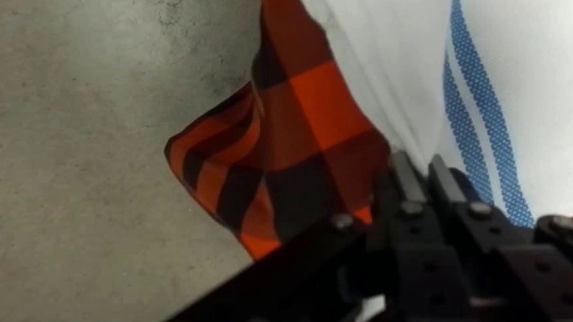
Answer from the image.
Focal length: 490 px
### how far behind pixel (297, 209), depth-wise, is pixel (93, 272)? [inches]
32.7 inches.

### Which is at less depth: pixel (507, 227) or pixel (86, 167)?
Pixel (507, 227).

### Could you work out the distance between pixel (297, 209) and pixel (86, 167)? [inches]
33.5 inches.

